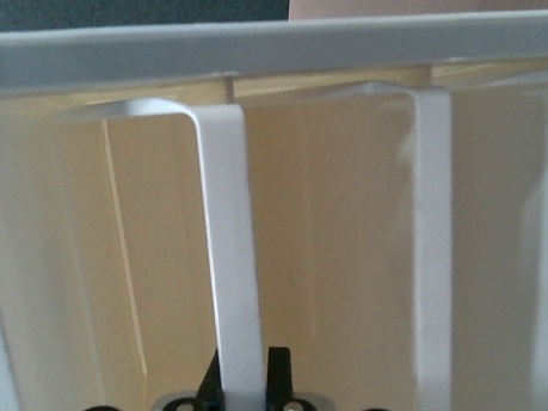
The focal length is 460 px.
Depth reading at the spot at pixel (278, 71)?
[A] 59 mm
[B] 478 mm
[C] 119 mm
[D] 238 mm

[C]

Figure out whether the spot at pixel (443, 347) or the drawer at (235, 259) is nearer the camera.
[A] the drawer at (235, 259)
[B] the spot at pixel (443, 347)

[A]

quick check: the spot at pixel (251, 215) or the spot at pixel (63, 108) closer to cam?
[A] the spot at pixel (63, 108)
[B] the spot at pixel (251, 215)

[B]

How far is the spot at pixel (24, 234) located from the drawer at (235, 259)?
[A] 32 mm
[B] 70 mm

[B]

Camera-to-spot at pixel (513, 114) range?
[A] 355 mm
[B] 181 mm
[C] 93 mm

[B]

Depth of the spot at pixel (7, 361) from the viewer?
[A] 55 mm
[B] 121 mm

[B]

